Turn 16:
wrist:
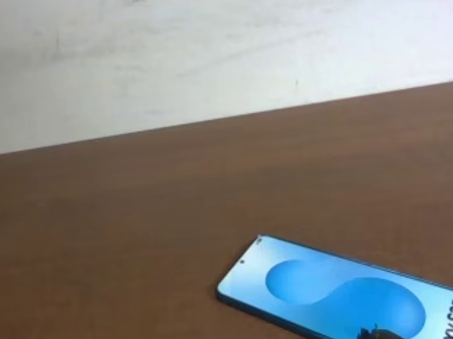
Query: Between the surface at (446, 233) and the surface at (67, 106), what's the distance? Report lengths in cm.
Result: About 46.3 centimeters.
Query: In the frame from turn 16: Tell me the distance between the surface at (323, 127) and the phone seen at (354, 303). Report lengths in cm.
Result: About 29.7 centimeters.
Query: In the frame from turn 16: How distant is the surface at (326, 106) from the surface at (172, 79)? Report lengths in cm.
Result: About 20.5 centimeters.
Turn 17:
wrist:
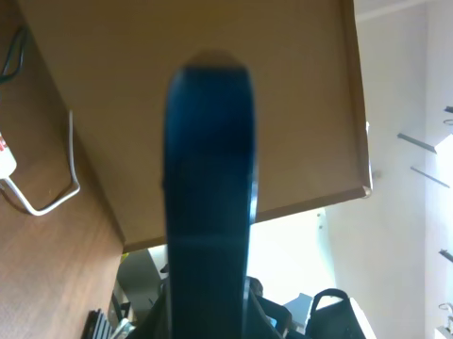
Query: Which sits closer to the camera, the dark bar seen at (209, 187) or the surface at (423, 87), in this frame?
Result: The dark bar seen at (209, 187).
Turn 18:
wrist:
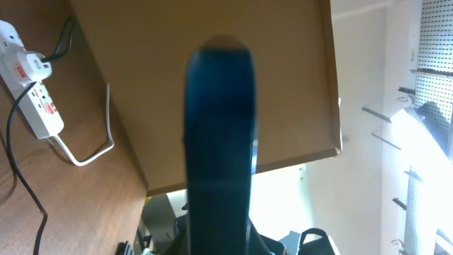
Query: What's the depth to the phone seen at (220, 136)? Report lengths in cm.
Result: About 5.6 centimeters.
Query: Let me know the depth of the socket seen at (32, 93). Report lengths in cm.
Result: About 41.3 centimeters.
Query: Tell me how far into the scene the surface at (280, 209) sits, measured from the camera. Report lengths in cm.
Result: About 297.4 centimeters.
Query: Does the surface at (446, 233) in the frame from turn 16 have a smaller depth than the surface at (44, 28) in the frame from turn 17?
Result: Yes.
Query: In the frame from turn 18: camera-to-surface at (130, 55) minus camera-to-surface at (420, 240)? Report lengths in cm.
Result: About -174.0 centimeters.
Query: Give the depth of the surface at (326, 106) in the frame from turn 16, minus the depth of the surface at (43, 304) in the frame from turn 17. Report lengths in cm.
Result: 14.9 centimeters.
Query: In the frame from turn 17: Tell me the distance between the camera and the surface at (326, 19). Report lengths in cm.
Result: About 76.5 centimeters.
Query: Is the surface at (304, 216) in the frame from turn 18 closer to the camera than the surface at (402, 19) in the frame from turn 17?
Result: No.
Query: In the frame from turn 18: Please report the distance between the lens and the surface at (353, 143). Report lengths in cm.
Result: About 275.1 centimeters.
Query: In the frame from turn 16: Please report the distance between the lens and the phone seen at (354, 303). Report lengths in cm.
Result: About 31.3 centimeters.
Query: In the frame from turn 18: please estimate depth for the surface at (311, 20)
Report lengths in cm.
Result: About 77.0 centimeters.
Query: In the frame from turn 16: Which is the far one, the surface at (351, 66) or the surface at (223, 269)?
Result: The surface at (351, 66).
